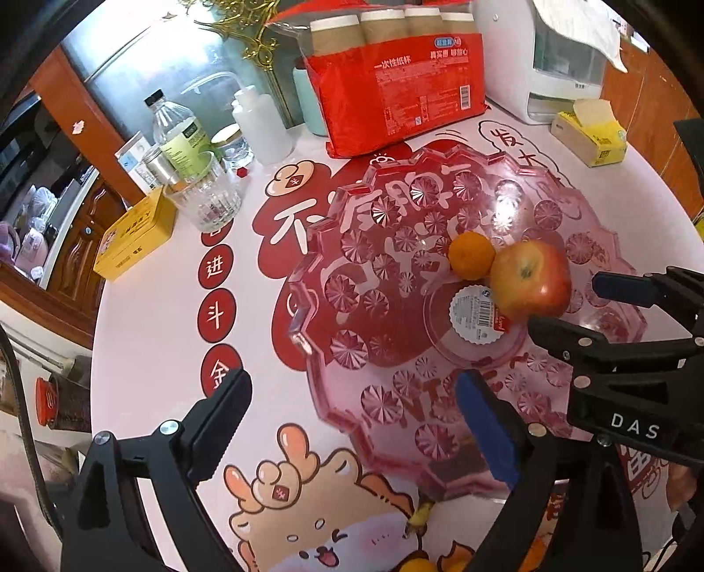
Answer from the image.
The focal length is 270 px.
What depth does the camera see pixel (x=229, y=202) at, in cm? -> about 32.1 cm
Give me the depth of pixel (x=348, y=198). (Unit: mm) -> about 208 mm
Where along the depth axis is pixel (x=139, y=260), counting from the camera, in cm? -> about 35.2 cm
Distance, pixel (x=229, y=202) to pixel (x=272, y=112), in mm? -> about 147 mm
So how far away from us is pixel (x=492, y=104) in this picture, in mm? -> about 353 mm
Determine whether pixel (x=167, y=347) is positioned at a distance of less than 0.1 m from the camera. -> no
